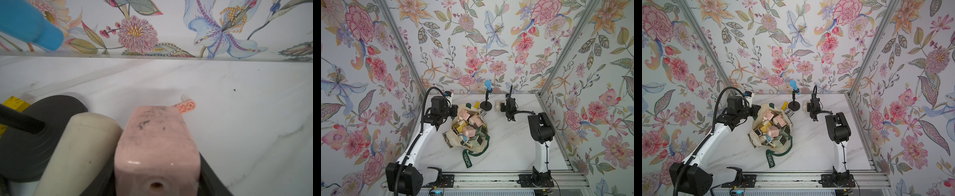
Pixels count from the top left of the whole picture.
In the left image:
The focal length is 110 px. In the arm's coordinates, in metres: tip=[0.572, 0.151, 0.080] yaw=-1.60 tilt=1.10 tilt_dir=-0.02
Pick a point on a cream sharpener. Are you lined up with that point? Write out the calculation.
Cream sharpener: at (85, 143)
Spot straight below the gripper: (153, 156)
Gap right in the picture ~ -0.048 m
Gap up in the picture ~ 0.003 m
Picture right, in the arm's axes = (cos(yaw), sin(yaw)) = (cos(-1.60), sin(-1.60)) = (-0.029, -1.000)
Picture up, in the arm's axes = (-sin(yaw), cos(yaw)) = (1.000, -0.029)
Move = gap right * picture right + gap up * picture up = -0.048 * (-0.029, -1.000) + 0.003 * (1.000, -0.029) = (0.004, 0.048) m
Goal = tip + move = (0.572, 0.151) + (0.004, 0.048) = (0.576, 0.199) m
Distance to move = sqrt(0.004**2 + 0.048**2) = 0.048 m
Lined up (within 0.02 m)? 0.048 >= 0.02, so no
